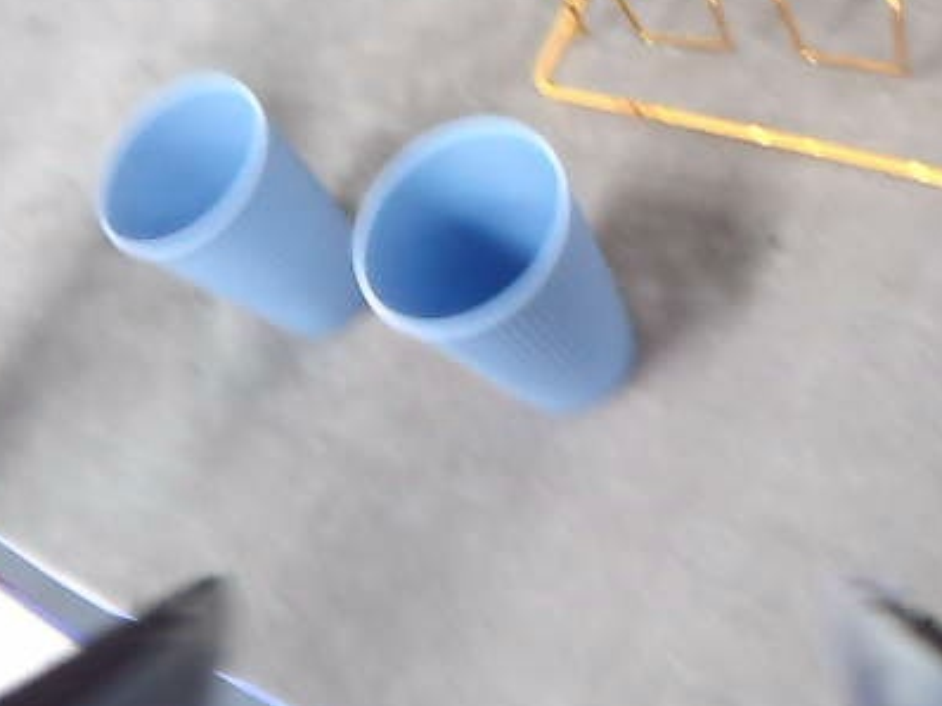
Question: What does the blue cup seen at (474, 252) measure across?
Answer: 76 millimeters

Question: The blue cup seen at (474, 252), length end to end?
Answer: 118 millimeters

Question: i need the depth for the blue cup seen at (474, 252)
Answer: 436 millimeters

